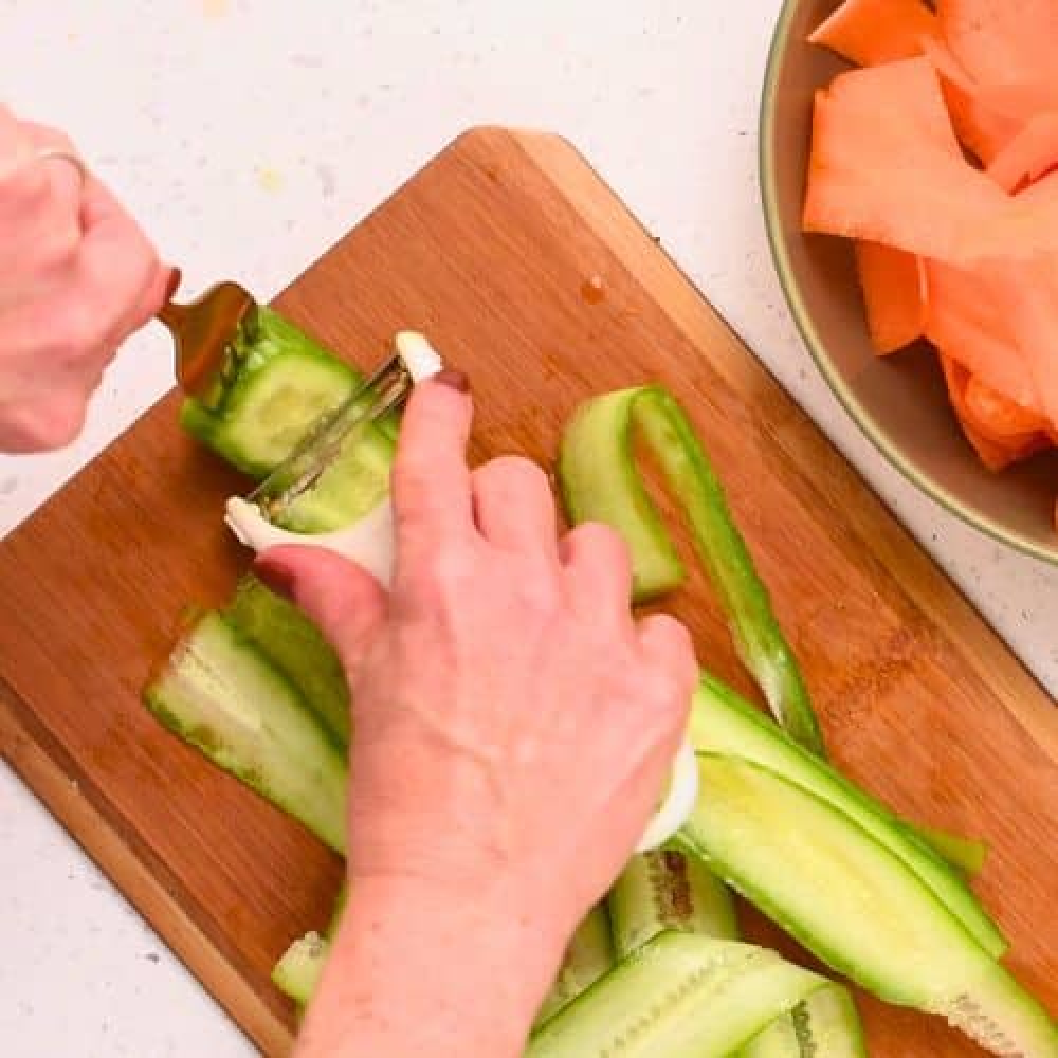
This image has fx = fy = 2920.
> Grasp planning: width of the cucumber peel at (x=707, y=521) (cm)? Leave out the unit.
3.1
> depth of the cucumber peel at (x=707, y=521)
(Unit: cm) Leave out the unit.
80.3
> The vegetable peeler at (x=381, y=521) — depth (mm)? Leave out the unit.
745
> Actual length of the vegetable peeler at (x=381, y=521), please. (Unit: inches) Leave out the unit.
5.6
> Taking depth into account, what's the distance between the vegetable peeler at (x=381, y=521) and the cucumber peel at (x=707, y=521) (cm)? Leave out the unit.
10.4
